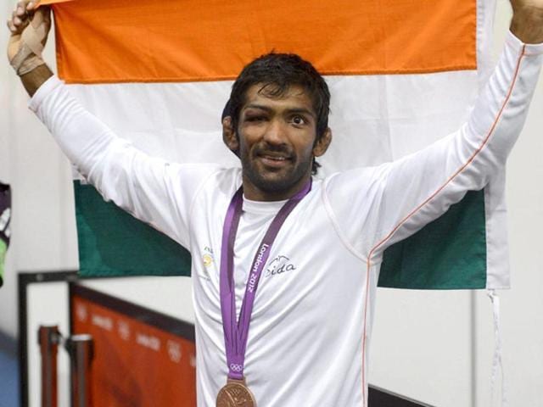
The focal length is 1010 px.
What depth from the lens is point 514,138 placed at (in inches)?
81.5

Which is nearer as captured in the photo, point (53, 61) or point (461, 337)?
point (461, 337)

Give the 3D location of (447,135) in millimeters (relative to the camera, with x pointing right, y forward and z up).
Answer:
(413, 2379, 160)

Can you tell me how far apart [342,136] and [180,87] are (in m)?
0.54

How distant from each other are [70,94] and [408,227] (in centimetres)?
113

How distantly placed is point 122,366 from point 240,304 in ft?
4.30

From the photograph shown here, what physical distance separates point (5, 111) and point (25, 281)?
2301mm

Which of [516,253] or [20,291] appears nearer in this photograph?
[516,253]

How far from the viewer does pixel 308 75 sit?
235cm

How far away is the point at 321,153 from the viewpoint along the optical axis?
2.40 metres

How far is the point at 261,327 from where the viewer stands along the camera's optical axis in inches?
90.0

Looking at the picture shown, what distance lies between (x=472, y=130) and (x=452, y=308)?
118 centimetres

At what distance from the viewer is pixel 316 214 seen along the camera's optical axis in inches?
90.4

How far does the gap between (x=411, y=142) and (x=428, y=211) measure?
0.30 metres

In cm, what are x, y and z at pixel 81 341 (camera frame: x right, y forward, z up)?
(-66, 354, -48)

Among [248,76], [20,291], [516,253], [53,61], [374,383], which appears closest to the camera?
[248,76]

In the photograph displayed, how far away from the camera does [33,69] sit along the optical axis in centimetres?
277

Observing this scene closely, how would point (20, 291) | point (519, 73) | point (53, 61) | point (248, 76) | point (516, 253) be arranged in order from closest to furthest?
point (519, 73)
point (248, 76)
point (516, 253)
point (20, 291)
point (53, 61)

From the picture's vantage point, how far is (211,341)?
2.36 m

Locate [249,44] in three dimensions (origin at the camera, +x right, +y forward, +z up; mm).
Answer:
(-57, 2689, 422)

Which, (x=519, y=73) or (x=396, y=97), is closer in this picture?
(x=519, y=73)

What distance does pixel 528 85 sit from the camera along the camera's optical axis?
6.60 ft

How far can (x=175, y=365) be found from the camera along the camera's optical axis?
308 centimetres
